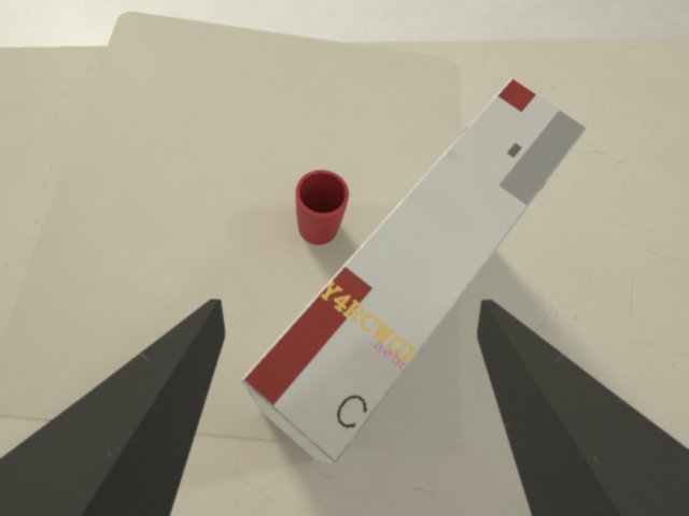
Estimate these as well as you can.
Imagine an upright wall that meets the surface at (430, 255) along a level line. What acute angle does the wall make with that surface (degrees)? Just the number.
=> 90
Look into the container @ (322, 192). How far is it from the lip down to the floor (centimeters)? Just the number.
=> 4.2
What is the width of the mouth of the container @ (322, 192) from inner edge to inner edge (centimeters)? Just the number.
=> 2.6
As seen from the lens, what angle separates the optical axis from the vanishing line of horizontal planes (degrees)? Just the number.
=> 67
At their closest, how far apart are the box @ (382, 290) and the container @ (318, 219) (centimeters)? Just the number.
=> 3.4
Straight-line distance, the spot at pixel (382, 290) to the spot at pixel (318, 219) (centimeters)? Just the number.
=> 10.6
